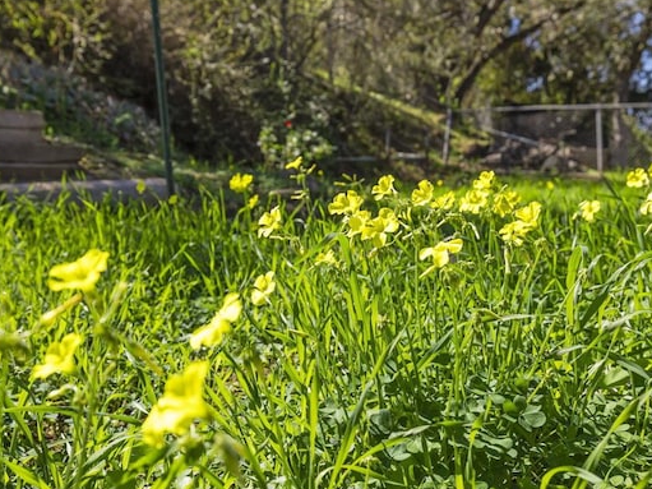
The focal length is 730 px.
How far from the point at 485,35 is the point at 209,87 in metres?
7.36

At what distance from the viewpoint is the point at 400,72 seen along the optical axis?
928 cm

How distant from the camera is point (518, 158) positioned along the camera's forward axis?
11915 mm

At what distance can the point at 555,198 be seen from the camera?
3.46 m

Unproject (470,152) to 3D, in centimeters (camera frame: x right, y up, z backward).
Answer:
(231, 147, -1165)

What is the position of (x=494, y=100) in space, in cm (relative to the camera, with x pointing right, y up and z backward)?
(406, 348, -1751)

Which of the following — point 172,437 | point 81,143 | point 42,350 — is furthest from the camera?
point 81,143

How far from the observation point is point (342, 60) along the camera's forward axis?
863 centimetres

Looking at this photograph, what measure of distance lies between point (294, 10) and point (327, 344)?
7358mm

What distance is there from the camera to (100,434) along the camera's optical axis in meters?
1.21

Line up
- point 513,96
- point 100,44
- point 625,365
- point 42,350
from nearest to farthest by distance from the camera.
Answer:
point 625,365, point 42,350, point 100,44, point 513,96

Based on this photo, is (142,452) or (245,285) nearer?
(142,452)

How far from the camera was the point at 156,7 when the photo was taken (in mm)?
3461

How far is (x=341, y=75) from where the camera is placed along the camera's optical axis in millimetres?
8878

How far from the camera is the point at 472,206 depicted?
1605mm

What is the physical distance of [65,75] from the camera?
7302 mm

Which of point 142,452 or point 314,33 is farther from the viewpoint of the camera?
point 314,33

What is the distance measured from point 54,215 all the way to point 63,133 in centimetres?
398

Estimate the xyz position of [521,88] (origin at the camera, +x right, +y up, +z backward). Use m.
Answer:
(4.71, 3.76, -17.52)

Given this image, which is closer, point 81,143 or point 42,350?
point 42,350

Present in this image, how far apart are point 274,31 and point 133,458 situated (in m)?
7.17

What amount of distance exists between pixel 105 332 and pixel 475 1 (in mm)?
12195

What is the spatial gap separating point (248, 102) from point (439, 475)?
22.6 feet
